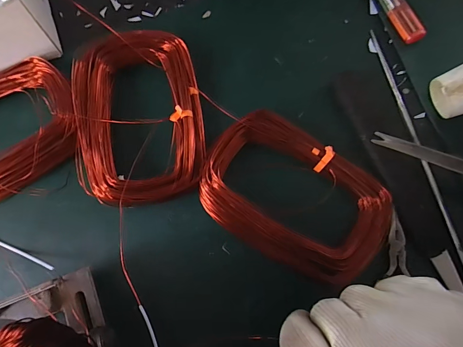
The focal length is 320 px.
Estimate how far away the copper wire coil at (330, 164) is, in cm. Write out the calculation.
Edge pixels: (212, 145), (378, 252)
Real size ≈ 18.2 cm
Size in the image = √((378 − 212)² + (252 − 145)²) = 197 px
Distance from the camera = focal length × real size / size in the image = 320 × 18.2 / 197 = 29.6 cm
